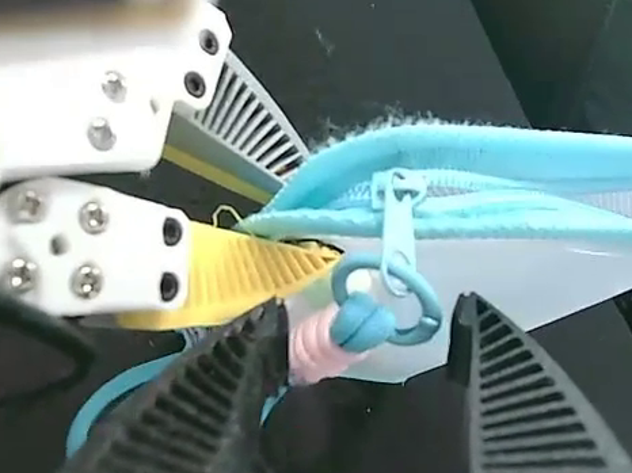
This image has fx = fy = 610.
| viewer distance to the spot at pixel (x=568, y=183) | 0.169 metres. |
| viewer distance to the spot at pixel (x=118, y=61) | 0.128 metres. |
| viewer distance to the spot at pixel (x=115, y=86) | 0.127 metres. |
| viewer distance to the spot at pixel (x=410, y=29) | 0.494 metres. |
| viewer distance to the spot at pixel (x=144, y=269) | 0.131 metres. |
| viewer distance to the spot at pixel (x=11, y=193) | 0.110 metres. |
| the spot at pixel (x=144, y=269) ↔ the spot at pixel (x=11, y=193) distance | 0.031 metres. |
